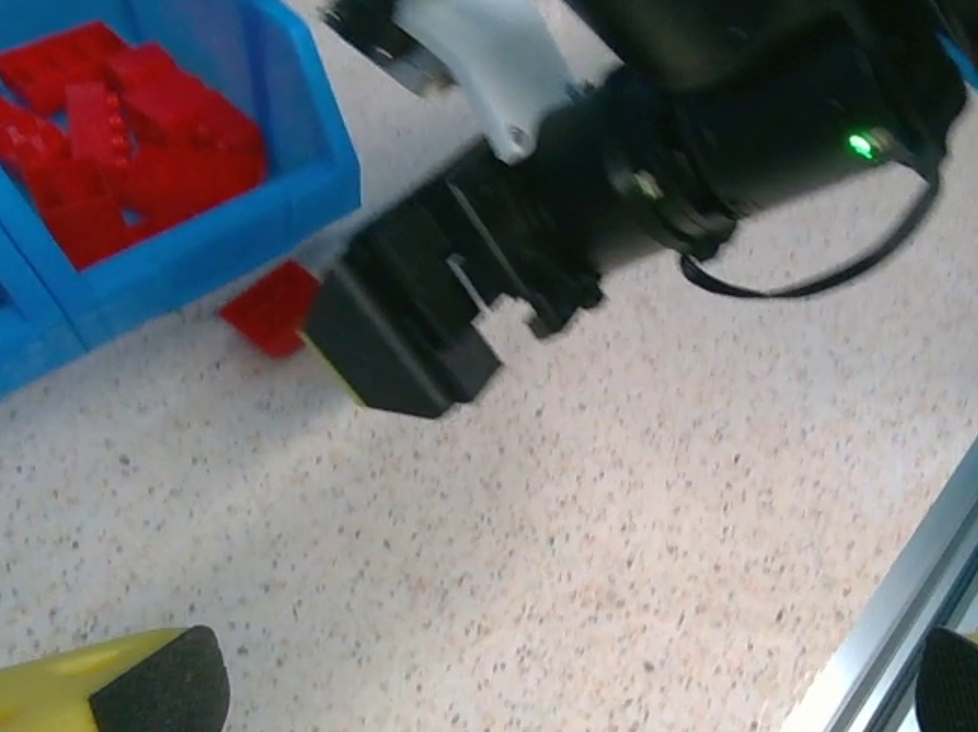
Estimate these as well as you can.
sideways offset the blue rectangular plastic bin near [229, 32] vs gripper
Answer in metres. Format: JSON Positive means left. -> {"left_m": 0.171}
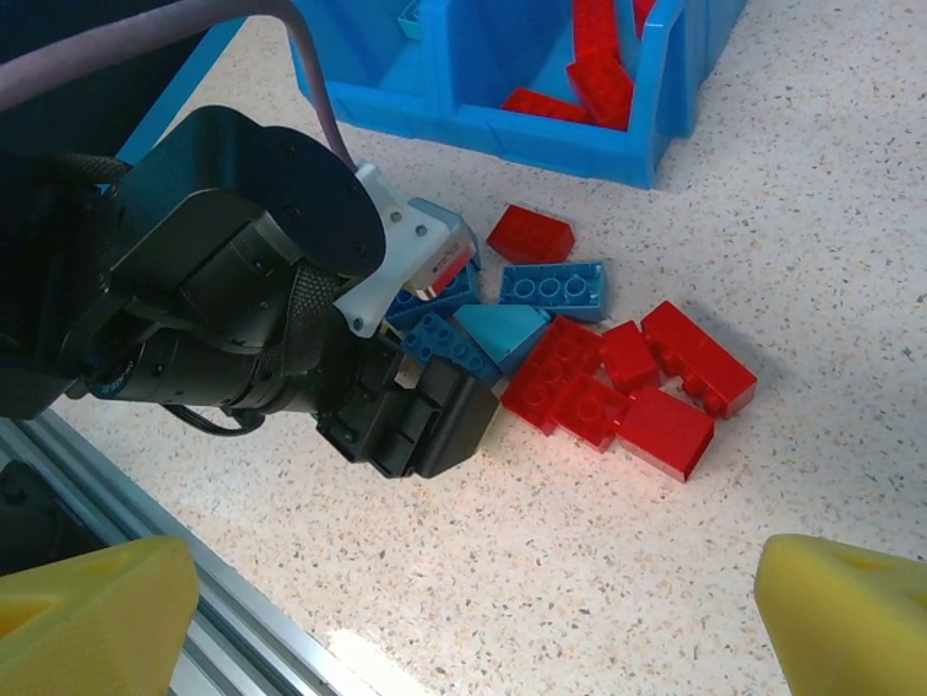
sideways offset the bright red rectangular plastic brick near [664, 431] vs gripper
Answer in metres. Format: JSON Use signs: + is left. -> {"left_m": -0.097}
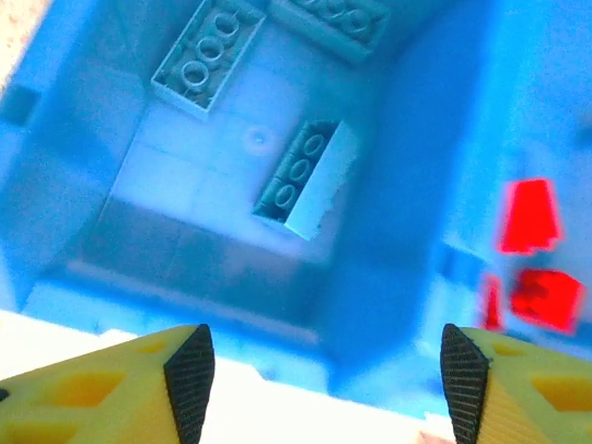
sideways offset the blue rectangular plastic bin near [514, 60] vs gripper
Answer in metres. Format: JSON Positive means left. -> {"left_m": -0.074}
